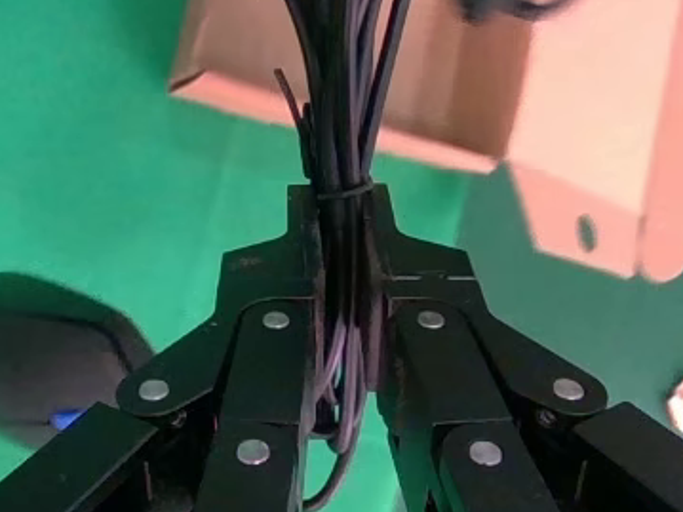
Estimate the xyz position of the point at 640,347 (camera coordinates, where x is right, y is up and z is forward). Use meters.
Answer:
(0.202, -0.061, 0.580)

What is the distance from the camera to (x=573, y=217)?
0.540 m

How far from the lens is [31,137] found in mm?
388

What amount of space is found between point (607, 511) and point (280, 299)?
0.164 ft

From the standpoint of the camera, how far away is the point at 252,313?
116 millimetres

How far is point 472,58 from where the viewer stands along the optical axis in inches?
18.48

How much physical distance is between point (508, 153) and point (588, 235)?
0.430 ft

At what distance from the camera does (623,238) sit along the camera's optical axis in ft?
1.838

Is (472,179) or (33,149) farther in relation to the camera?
(472,179)

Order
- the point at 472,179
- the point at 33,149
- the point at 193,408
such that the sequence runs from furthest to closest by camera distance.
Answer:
the point at 472,179, the point at 33,149, the point at 193,408

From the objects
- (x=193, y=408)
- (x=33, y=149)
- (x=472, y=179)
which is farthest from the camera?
(x=472, y=179)

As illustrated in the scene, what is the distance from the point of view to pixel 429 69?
1.542 feet

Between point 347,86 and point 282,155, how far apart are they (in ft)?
1.024

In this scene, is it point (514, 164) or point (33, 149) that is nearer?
point (33, 149)

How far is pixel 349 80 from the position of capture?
135 mm

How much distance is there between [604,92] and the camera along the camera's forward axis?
536 millimetres

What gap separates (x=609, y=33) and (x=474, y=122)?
139 mm

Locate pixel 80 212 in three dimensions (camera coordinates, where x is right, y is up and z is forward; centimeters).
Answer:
(-12.9, 2.2, 40.2)

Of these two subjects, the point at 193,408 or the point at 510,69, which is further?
the point at 510,69

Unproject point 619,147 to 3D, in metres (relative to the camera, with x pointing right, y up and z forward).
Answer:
(0.180, 0.071, 0.547)

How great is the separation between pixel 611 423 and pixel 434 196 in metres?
0.399

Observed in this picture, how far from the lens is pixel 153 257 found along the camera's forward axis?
0.420 metres
